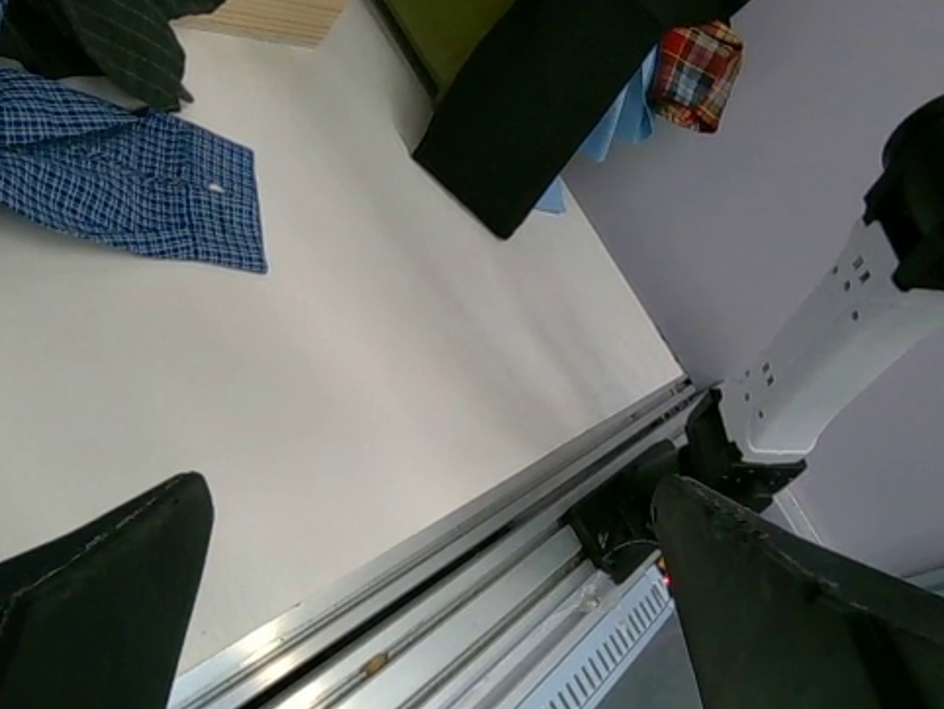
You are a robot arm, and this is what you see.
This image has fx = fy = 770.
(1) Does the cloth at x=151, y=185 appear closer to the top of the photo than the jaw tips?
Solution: yes
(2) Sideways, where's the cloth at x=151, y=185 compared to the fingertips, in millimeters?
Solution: left: 187 mm
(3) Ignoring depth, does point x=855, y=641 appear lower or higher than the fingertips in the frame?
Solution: lower
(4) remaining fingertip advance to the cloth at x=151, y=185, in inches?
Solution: 12.8 in
